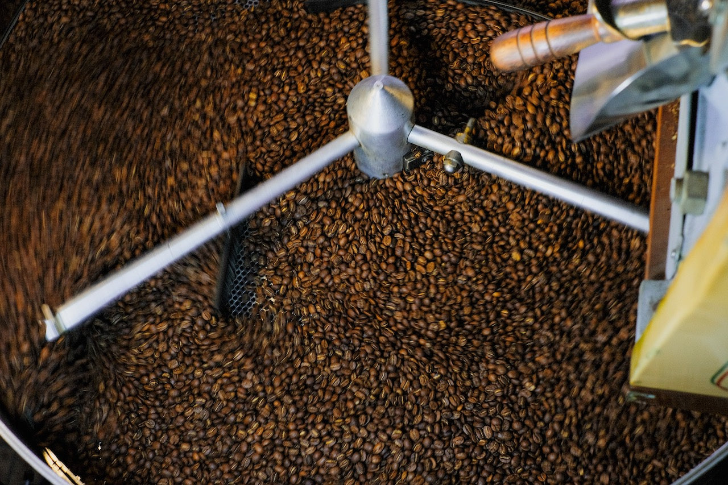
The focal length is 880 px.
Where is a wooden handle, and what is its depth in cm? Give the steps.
Pixel: (547, 41)
Opposite edges: (491, 56), (614, 31)
Apparent size = sqrt((614 - 491)^2 + (56 - 31)^2) = 126 px
Physical size: about 9.4 cm
Depth = focal length * physical size / apparent size = 880 * 9.4 / 126 = 65.7 cm
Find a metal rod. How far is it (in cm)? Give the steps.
Pixel: (194, 236)
Opposite edges: (46, 332), (354, 137)
Apparent size = sqrt((354 - 46)^2 + (332 - 137)^2) = 365 px
Physical size: about 32.4 cm
Depth = focal length * physical size / apparent size = 880 * 32.4 / 365 = 78.1 cm
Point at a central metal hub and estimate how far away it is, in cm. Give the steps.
Pixel: (381, 124)
Opposite edges: (380, 178), (381, 74)
Apparent size = sqrt((381 - 380)^2 + (178 - 74)^2) = 104 px
Physical size: about 9.5 cm
Depth = focal length * physical size / apparent size = 880 * 9.5 / 104 = 80.4 cm
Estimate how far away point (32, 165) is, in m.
0.893
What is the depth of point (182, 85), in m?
0.956
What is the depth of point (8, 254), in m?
0.855
